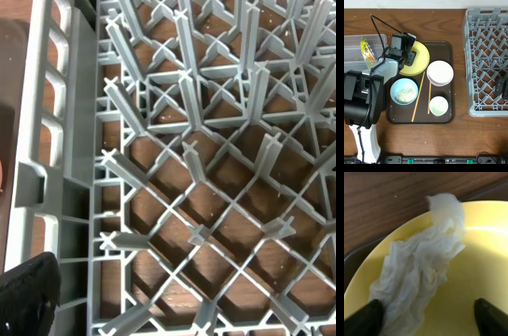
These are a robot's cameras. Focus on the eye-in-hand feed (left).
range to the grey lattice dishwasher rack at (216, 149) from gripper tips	19.6 cm.
